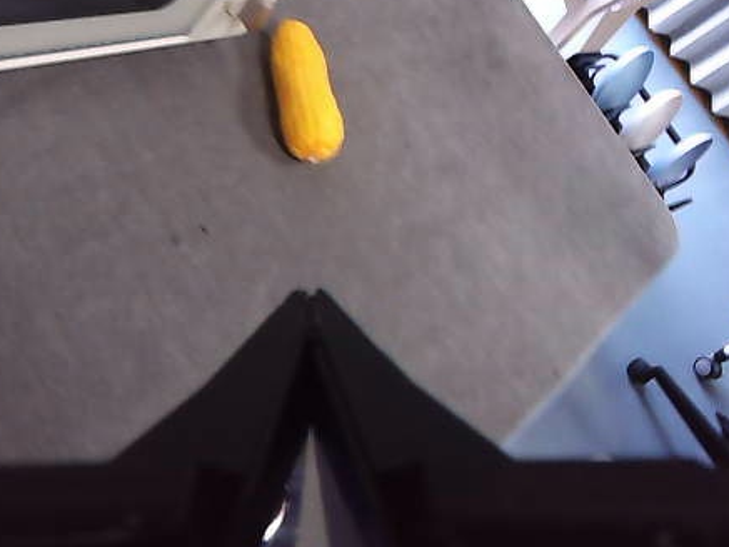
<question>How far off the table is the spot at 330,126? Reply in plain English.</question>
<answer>Relative to the table, the height of the spot at 330,126 is 44 millimetres.</answer>
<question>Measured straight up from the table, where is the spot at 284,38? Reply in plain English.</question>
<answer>Relative to the table, the height of the spot at 284,38 is 32 millimetres.</answer>
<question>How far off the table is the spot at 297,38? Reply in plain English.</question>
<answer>The spot at 297,38 is 38 millimetres above the table.</answer>
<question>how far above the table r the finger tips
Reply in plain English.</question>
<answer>The tool tip's height over the table is 324 millimetres.</answer>
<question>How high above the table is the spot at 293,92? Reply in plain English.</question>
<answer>Relative to the table, the height of the spot at 293,92 is 35 millimetres.</answer>
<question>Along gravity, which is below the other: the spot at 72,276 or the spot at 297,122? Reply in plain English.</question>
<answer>Of the spot at 72,276 and the spot at 297,122, the spot at 72,276 is lower.</answer>
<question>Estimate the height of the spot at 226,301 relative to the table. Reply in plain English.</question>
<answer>Measured up from the table, the spot at 226,301 is at 0 millimetres.</answer>
